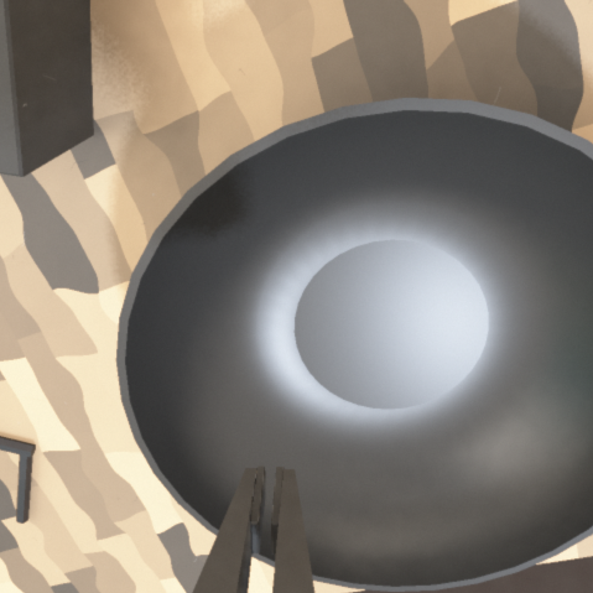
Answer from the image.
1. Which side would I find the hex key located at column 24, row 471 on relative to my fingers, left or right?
Pretty sure it's left.
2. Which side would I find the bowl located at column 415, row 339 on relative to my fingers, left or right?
Pretty sure it's right.
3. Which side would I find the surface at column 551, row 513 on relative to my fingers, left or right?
Pretty sure it's right.
